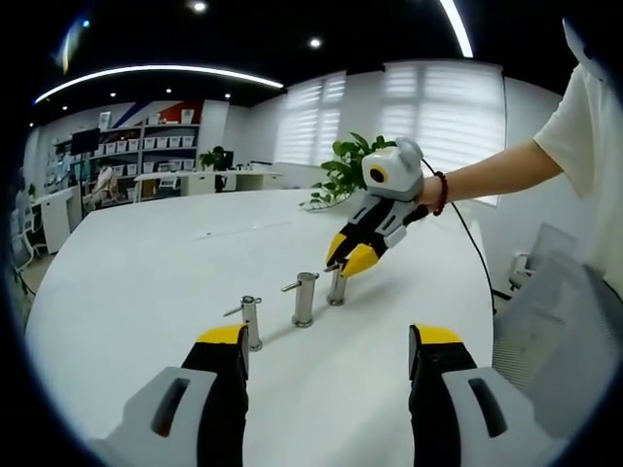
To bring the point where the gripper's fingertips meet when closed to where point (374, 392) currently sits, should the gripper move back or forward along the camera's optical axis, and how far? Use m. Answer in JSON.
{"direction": "forward", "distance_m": 0.029}

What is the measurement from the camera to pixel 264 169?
12.465ft

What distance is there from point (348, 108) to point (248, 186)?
7.152ft

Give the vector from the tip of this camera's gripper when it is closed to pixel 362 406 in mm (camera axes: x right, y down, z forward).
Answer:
(29, 88, 15)

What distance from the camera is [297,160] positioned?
3.728 meters

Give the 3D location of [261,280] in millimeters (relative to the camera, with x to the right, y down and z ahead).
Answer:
(-99, 68, 303)

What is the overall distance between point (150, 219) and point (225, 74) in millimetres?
3947

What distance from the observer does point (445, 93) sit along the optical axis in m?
1.749

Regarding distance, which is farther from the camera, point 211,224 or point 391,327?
point 211,224

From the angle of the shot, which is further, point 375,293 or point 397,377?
point 375,293

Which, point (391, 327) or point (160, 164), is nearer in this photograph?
point (391, 327)

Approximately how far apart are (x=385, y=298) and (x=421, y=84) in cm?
289.0

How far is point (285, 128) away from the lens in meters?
3.883

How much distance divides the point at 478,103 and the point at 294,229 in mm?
2591

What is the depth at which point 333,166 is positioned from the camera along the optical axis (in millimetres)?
836

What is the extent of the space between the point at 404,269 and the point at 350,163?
1.948 feet

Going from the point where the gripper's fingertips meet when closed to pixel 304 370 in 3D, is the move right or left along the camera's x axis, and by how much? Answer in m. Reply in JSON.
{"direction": "left", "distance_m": 0.024}

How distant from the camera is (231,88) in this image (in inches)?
152.53

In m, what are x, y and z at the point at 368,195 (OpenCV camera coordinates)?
(0.066, -0.064, 0.306)

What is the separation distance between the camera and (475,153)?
1.712 meters

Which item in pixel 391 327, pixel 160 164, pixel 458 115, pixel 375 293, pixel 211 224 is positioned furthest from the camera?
pixel 160 164

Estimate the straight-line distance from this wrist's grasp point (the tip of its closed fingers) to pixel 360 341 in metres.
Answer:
0.119

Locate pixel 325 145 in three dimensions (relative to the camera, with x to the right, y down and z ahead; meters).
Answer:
(0.004, -1.530, 3.205)

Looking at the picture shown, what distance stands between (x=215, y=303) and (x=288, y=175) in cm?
397.8

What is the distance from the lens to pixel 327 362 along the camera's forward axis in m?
0.178

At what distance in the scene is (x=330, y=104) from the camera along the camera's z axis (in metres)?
3.009

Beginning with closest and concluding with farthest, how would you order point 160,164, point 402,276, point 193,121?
point 402,276 < point 160,164 < point 193,121
